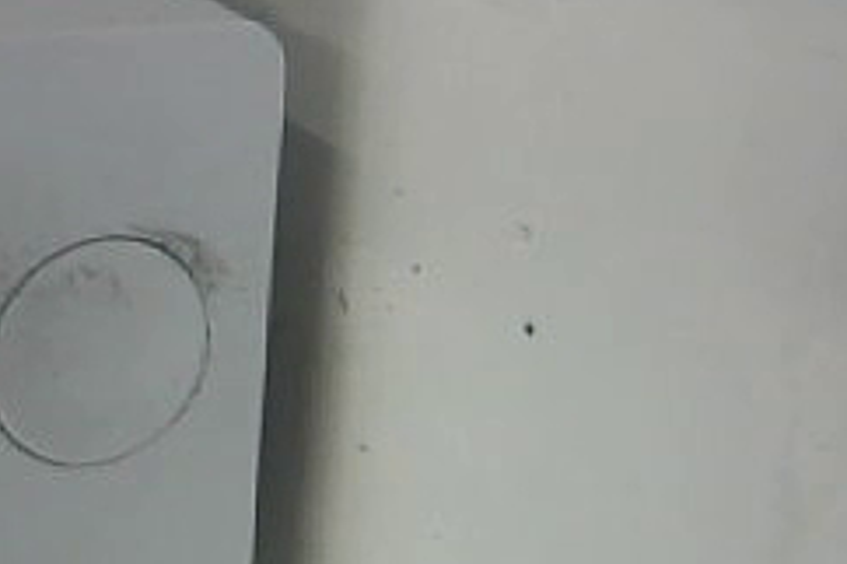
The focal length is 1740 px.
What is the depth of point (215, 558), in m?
0.280
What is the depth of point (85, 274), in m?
0.244
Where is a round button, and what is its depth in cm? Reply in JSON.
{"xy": [99, 352], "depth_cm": 25.1}
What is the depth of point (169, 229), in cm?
24.9
